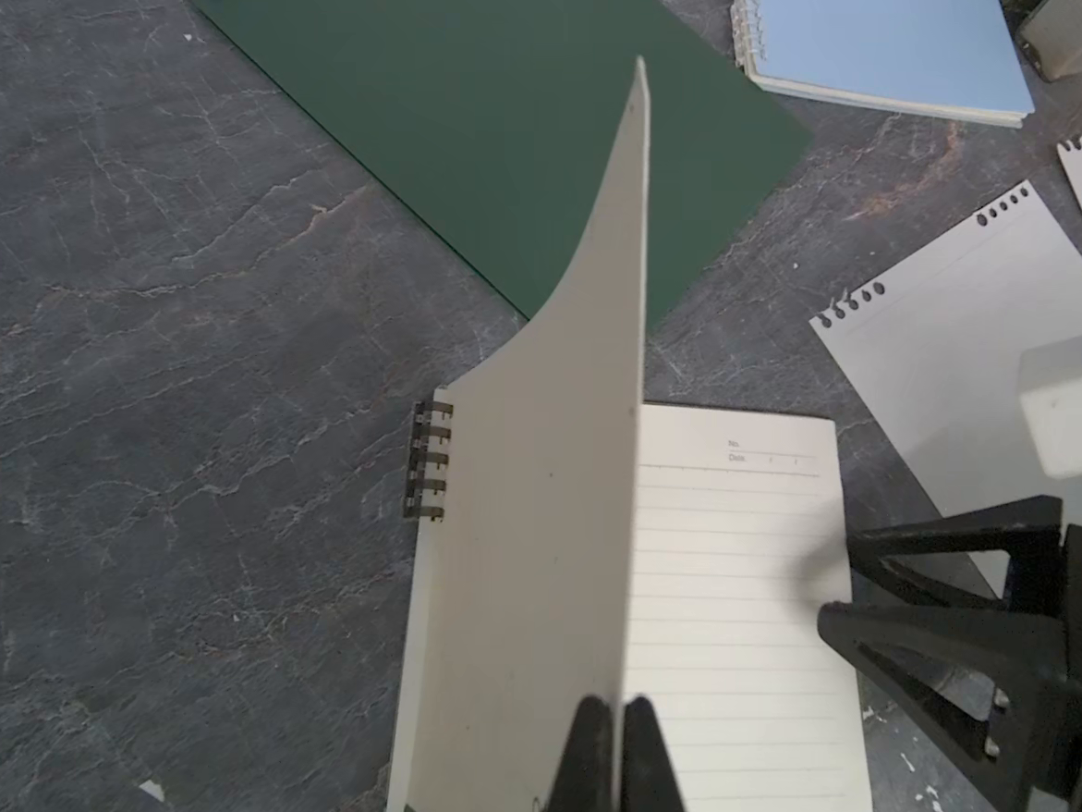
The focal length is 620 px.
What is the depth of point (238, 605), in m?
0.223
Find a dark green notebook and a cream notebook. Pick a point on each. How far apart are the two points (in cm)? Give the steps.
Dark green notebook: pixel (447, 27), depth ≈ 32.0 cm
Cream notebook: pixel (736, 609), depth ≈ 25.7 cm
Gap across the image ≈ 29.2 cm
Depth gap = 32.0 - 25.7 = 6.3 cm
Distance = √(gap across the image² + depth gap²) = √(29.2² + 6.3²) = 29.9 cm
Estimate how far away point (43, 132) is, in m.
0.263
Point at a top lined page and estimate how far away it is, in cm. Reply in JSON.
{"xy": [736, 670], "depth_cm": 24.9}
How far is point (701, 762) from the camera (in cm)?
23.6
